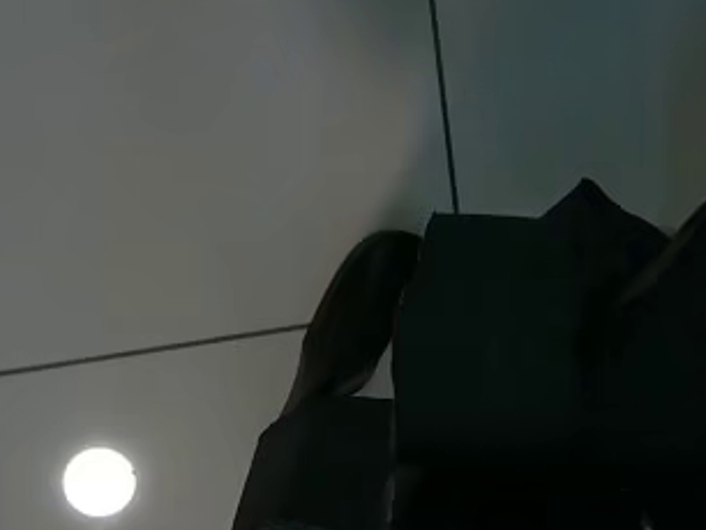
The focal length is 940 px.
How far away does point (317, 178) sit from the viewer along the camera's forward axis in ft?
2.001

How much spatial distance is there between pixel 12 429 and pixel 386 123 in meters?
0.308

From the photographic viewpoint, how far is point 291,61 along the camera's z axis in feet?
1.983

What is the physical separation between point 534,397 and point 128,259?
0.535 metres

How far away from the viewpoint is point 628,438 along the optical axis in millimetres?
88

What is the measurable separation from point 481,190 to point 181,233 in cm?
19.6

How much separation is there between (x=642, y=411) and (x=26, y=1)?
0.571 m

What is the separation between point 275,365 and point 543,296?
524 millimetres

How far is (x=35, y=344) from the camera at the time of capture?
1.961 feet

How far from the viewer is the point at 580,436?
3.44 inches

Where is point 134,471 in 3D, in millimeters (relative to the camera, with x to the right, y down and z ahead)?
(-141, 135, 608)

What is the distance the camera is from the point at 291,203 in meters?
0.608

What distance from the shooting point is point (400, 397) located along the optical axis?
0.089 metres

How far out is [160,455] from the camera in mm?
609

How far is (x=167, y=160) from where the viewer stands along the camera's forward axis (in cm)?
59.9

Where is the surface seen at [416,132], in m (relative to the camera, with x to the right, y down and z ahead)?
(0.041, -0.084, 0.616)

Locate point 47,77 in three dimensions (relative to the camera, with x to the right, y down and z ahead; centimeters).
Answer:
(-18.3, -11.2, 58.9)

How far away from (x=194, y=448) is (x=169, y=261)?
0.401 ft
